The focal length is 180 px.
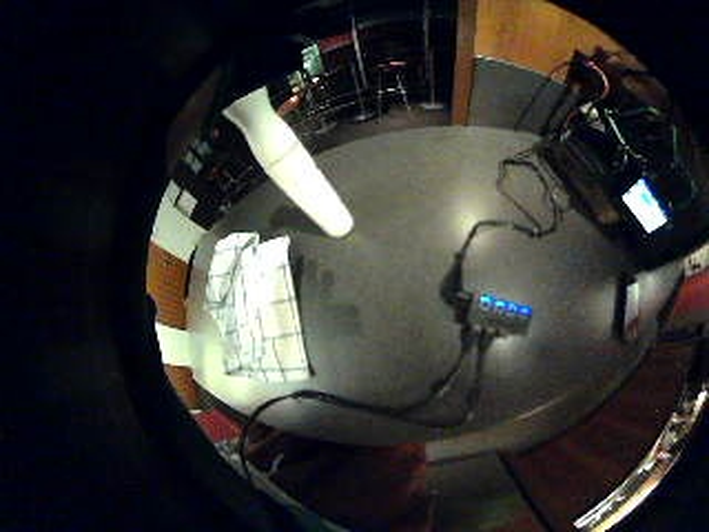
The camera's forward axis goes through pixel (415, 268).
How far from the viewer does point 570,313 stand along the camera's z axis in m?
0.244

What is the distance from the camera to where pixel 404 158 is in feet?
1.178

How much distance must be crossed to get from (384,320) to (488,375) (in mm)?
189

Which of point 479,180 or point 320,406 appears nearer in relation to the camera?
point 320,406

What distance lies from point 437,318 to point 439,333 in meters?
0.024

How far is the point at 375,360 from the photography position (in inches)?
10.21

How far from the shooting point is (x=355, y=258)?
306 millimetres

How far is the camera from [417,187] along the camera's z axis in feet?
1.095

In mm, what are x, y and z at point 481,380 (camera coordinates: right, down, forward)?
(104, 175, 237)

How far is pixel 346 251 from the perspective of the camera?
1.020 feet

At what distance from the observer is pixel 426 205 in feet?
1.053

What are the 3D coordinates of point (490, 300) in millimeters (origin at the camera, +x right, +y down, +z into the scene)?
(103, 44, 234)

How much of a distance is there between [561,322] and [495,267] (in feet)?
0.543

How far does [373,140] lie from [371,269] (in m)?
0.350

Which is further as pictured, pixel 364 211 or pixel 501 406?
pixel 364 211

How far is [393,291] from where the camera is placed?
0.286m

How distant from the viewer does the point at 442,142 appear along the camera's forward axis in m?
0.364

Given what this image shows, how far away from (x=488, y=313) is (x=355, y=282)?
21.4cm

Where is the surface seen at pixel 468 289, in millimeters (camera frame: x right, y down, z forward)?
(83, 33, 277)

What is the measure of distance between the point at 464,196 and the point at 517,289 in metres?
0.194
